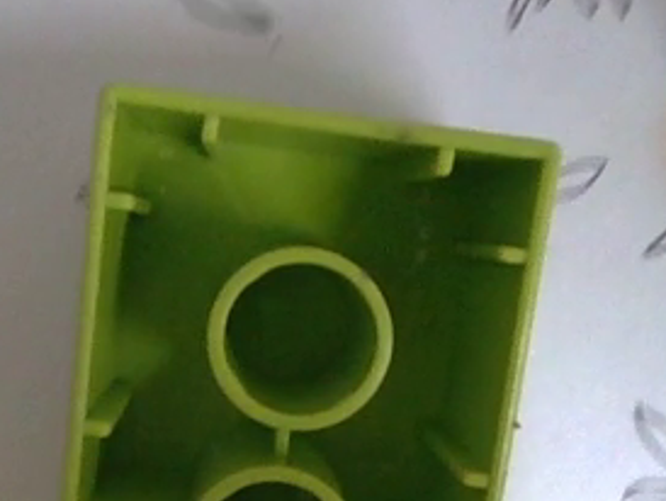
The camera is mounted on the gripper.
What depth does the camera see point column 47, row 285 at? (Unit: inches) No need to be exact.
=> The depth is 3 inches.
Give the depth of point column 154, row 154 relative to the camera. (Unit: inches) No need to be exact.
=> 3 inches.
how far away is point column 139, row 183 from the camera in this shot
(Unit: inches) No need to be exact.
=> 3 inches, roughly.
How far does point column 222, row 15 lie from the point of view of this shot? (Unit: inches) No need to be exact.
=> Roughly 4 inches from the viewpoint.
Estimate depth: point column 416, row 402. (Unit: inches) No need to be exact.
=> Point column 416, row 402 sits about 3 inches away.
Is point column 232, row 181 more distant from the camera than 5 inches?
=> No
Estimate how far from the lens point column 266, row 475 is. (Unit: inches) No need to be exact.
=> Somewhere near 3 inches.
